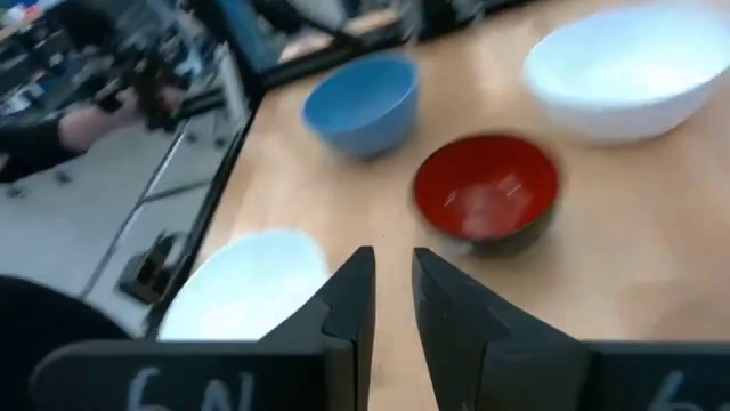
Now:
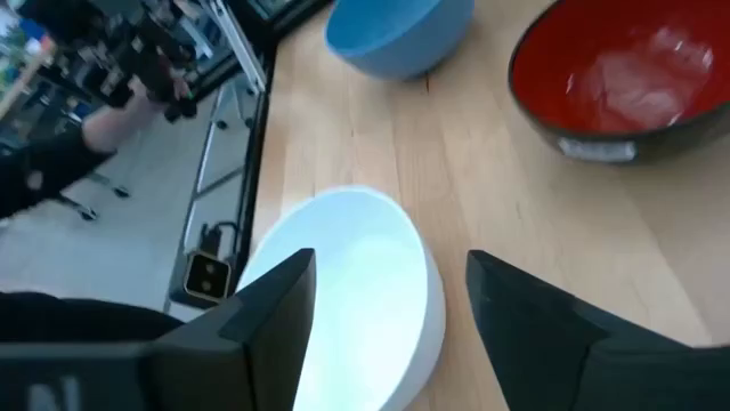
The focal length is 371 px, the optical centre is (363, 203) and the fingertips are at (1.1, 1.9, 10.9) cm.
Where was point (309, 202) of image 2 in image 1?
[258, 235]
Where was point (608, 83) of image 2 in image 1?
[473, 202]
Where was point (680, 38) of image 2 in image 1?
[518, 184]
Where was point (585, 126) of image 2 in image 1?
[452, 227]
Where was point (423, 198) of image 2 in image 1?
[344, 252]
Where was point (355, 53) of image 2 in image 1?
[323, 130]
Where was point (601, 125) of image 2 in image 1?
[462, 228]
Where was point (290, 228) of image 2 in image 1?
[236, 252]
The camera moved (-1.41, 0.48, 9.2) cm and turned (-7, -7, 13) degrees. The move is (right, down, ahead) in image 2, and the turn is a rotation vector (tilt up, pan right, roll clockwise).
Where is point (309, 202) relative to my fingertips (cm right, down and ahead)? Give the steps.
Same point in image 1: (258, 235)
Lens distortion: small
With the camera's turn undone = (258, 235) rotated by (7, 7, -13) degrees = (310, 207)
Parallax in y = 207 - 202 = 5 px, too small to triangulate
Depth ≈ 29.2 cm
Right of the camera = (x - centre x) × depth / focal length = (309 - 363) × 29.2 / 371 = -4.3 cm
Down from the camera = (y - centre y) × depth / focal length = (202 - 203) × 29.2 / 371 = -0.1 cm
Offset = (right, down, depth) - fingertips = (-4.3, -0.1, 29.2) - (1.1, 1.9, 10.9) = (-5.4, -2.0, 18.3) cm
If I closed now, would that point be between the fingertips? no
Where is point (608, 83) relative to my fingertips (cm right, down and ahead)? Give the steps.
Same point in image 1: (473, 202)
Lens distortion: small
With the camera's turn undone = (473, 202) rotated by (7, 7, -13) degrees = (517, 124)
Parallax in x = 517 - 608 = -91 px
Pixels from centre = 517 - 363 = 154 px
Depth = (focal length × move right - pixels from centre × move ahead) / parallax = (371 × (-1.41) - 154 × 9.2) / (-91) = (-523.11 - 1416.8) / (-91) = -1939.91 / (-91) = 21.3 cm
Right of the camera ≈ 14.3 cm
Down from the camera ≈ -7.0 cm
Offset = (right, down, depth) - fingertips = (14.3, -7.0, 21.3) - (1.1, 1.9, 10.9) = (13.2, -8.9, 10.4) cm
If I closed now, would that point be between the fingertips? no
